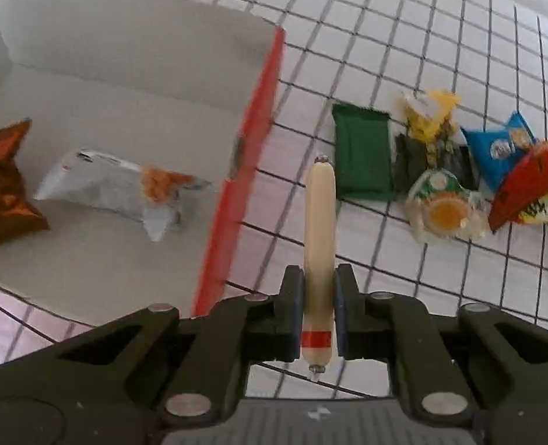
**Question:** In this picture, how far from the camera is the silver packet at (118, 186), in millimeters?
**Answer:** 289 millimeters

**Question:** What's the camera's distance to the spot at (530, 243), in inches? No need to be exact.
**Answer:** 13 inches

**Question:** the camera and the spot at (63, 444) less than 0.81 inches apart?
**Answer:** No

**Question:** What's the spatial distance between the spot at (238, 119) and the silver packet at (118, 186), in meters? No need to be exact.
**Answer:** 0.12 meters

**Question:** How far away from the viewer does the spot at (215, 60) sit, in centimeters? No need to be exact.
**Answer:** 31 centimeters

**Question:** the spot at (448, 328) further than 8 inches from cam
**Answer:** No

